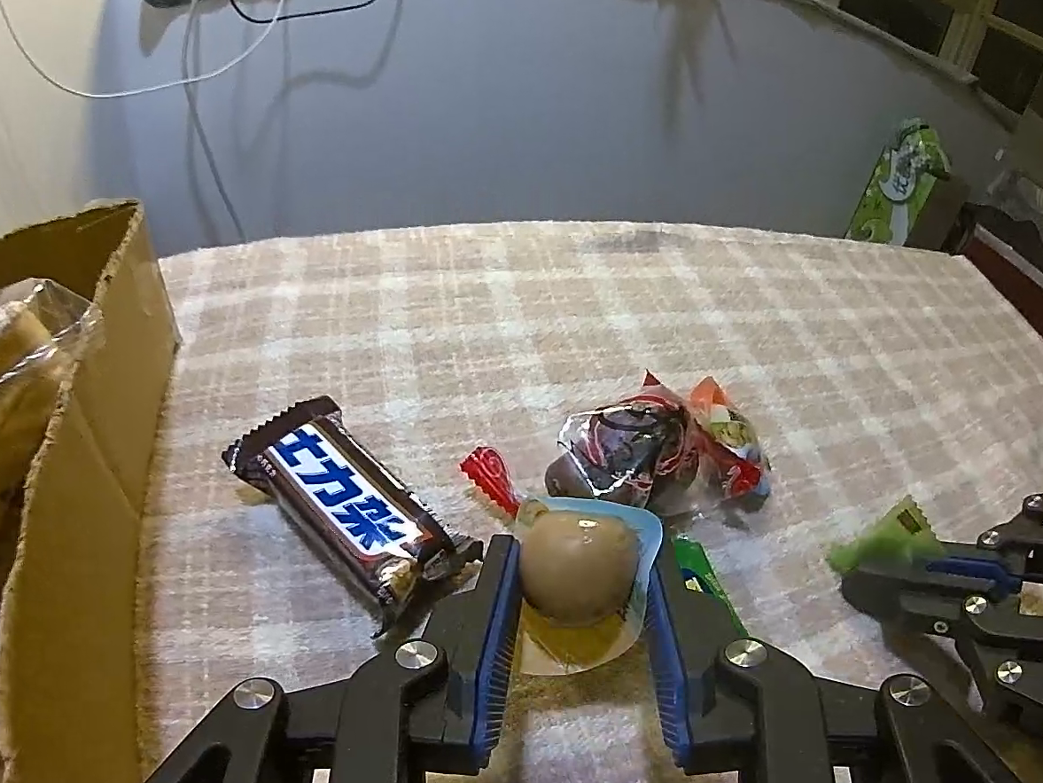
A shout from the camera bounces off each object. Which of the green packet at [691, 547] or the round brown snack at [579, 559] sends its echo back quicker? the round brown snack
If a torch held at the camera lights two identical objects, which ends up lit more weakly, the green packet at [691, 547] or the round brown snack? the green packet
